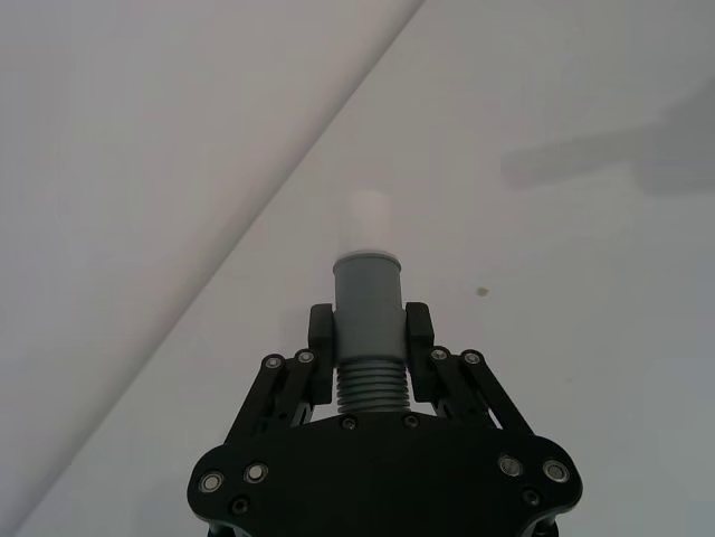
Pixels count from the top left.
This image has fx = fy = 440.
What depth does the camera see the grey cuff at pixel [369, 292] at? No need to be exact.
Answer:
16 centimeters.
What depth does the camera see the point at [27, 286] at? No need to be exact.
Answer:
23 centimeters.
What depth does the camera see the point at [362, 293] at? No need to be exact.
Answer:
16 centimeters.
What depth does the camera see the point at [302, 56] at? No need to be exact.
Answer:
31 centimeters.
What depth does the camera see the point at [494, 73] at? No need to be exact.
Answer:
33 centimeters.
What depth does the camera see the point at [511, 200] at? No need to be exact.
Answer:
27 centimeters.
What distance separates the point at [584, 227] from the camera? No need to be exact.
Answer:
25 centimeters.
